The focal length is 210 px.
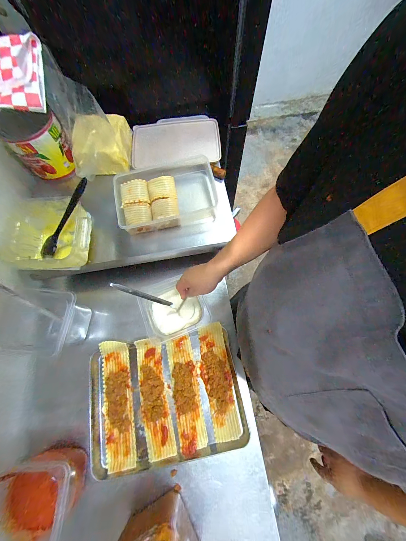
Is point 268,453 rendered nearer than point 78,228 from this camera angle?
No

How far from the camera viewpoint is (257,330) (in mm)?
314

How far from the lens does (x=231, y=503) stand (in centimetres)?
50.4

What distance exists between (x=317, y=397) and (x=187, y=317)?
1.311 ft

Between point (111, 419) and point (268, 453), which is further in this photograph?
point (268, 453)

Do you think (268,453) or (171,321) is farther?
(268,453)

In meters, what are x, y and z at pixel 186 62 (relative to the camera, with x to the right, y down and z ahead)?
(-0.039, -0.484, 0.479)

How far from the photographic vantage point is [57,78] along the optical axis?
0.50m

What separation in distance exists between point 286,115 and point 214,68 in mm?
1702

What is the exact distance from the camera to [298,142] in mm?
1568

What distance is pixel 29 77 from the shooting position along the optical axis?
8.11 inches

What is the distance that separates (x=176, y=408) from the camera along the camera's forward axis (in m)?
0.55

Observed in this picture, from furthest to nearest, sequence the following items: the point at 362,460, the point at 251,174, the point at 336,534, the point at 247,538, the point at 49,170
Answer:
the point at 251,174 > the point at 336,534 > the point at 49,170 > the point at 247,538 > the point at 362,460

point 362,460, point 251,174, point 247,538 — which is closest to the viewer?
point 362,460

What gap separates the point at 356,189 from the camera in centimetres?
35.5

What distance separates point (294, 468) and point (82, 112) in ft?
5.79

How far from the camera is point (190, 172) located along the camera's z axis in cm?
64.7

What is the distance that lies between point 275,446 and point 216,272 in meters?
1.20

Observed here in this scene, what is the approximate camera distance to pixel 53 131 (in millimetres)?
555

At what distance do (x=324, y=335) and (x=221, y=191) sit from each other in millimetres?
572

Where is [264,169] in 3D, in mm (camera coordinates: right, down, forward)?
(491, -811, 1649)

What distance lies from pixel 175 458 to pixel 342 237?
627mm

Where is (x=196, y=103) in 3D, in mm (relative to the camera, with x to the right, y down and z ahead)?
(-21, -546, 673)
